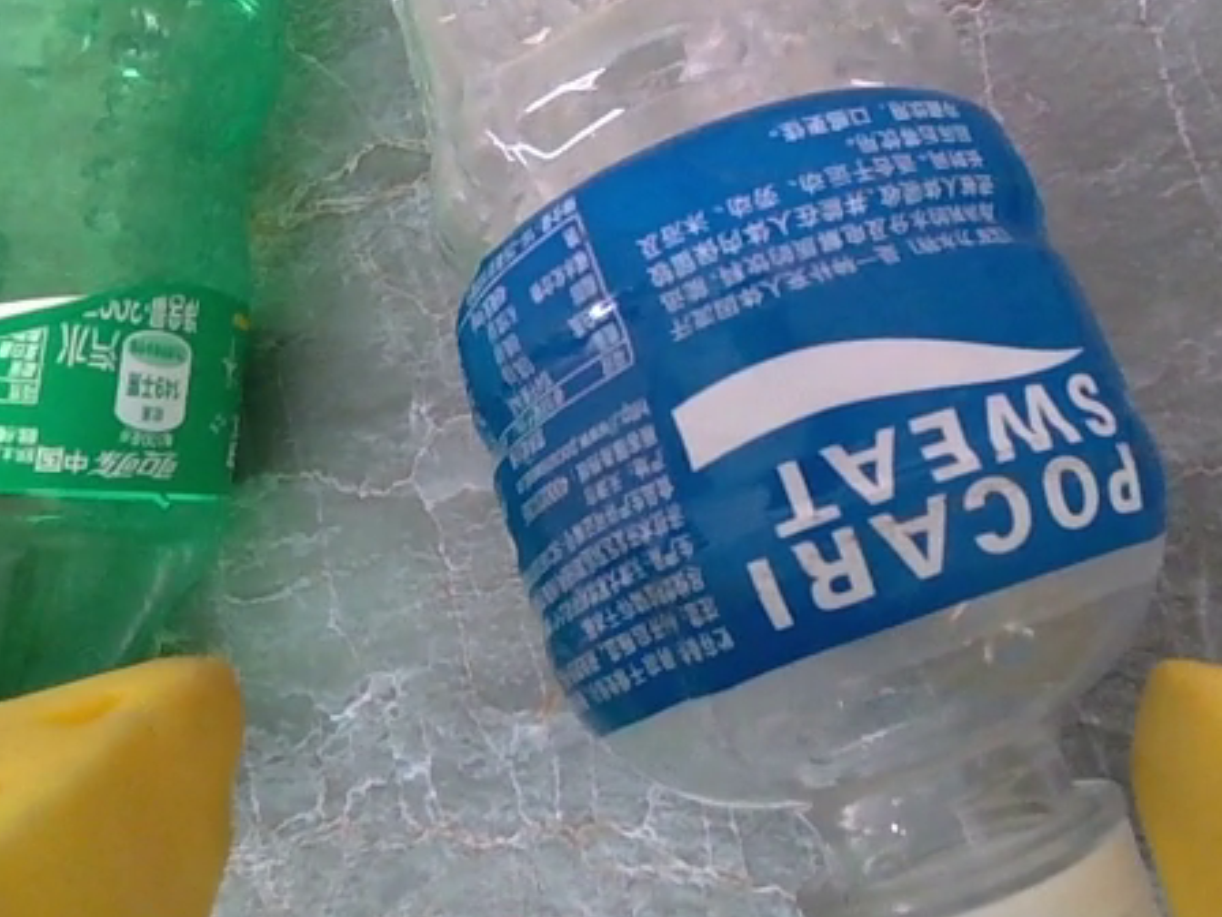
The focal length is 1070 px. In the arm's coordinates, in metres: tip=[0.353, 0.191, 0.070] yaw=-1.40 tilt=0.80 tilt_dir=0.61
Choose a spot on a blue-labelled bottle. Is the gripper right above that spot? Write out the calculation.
Blue-labelled bottle: at (814, 429)
Where the gripper would land: (692, 711)
Offset right in the picture ≈ 0.016 m
Offset up in the picture ≈ 0.023 m
Picture right, in the arm's axes = (cos(yaw), sin(yaw)) = (cos(-1.40), sin(-1.40)) = (0.170, -0.985)
Picture up, in the arm's axes = (-sin(yaw), cos(yaw)) = (0.985, 0.170)
Move = offset right × picture right + offset up × picture up = 0.016 × (0.170, -0.985) + 0.023 × (0.985, 0.170) = (0.025, -0.012) m
Target = tip + move = (0.353, 0.191) + (0.025, -0.012) = (0.378, 0.179) m
Distance to move = √(0.025² + (-0.012)²) = 0.028 m
Lined up (within 0.02 m)? 0.028 ≥ 0.02, so no
